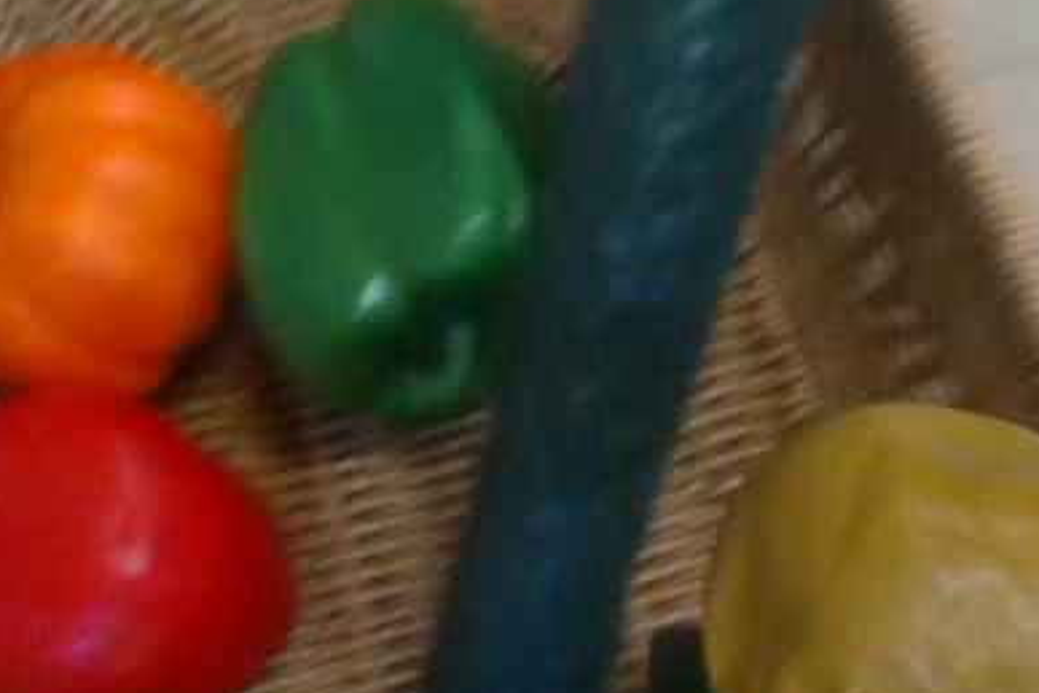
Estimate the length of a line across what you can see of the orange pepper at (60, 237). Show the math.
Actual size ≈ 7.3 cm
Endpoints: (54, 382), (70, 44)
Size in the image = √((70 − 54)² + (382 − 44)²) = 338 px
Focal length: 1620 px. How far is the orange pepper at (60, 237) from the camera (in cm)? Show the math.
Distance = focal length × actual size / size in the image = 1620 × 7.3 / 338 = 35.0 cm
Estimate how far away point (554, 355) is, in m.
0.289
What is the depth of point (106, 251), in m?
0.332
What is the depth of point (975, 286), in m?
0.299
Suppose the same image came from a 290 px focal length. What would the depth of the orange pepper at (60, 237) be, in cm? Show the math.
Distance = focal length × actual size / size in the image = 290 × 7.3 / 338 = 6.3 cm
